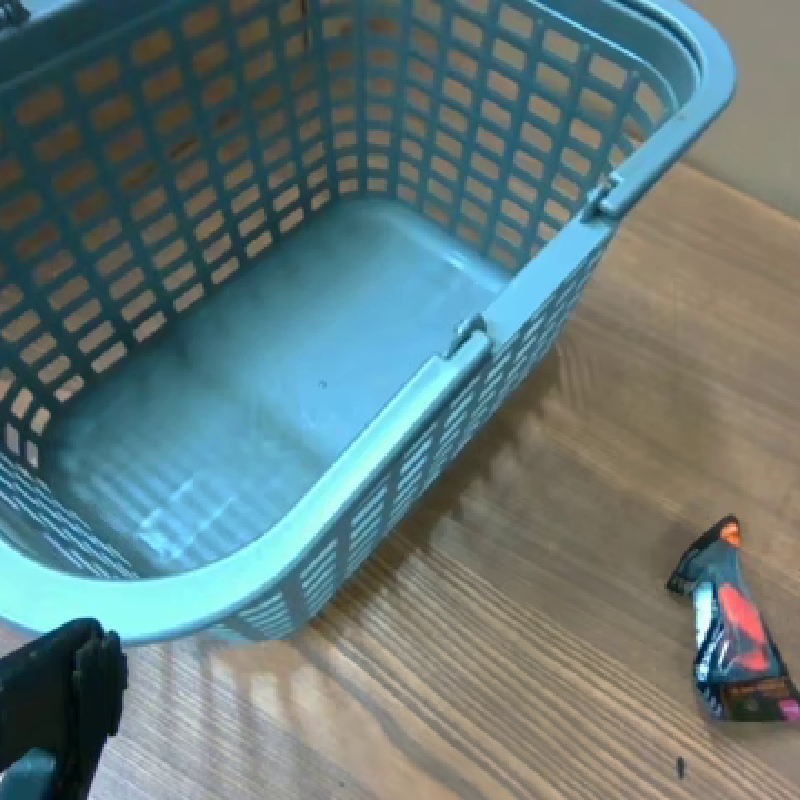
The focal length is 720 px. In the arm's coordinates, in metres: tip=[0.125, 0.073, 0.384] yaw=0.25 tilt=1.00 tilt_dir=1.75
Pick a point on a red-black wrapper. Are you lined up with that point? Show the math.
Red-black wrapper: pixel (741, 652)
Where the gripper would land if lowered straight down: (397, 795)
Offset right in the image: about 0.225 m
Offset up in the image: about 0.087 m
Image right, in the arm's axes = (cos(yaw), sin(yaw)) = (cos(0.25), sin(0.25)) = (0.969, 0.247)
Image up, in the arm's axes = (-sin(yaw), cos(yaw)) = (-0.247, 0.969)
Move = offset right * image right + offset up * image up = 0.225 * (0.969, 0.247) + 0.087 * (-0.247, 0.969) = (0.197, 0.140) m
Target = tip + move = (0.125, 0.073) + (0.197, 0.140) = (0.322, 0.213) m
Length of the move = sqrt(0.197^2 + 0.140^2) = 0.242 m
Lined up (within 0.02 m)? 0.242 >= 0.02, so no
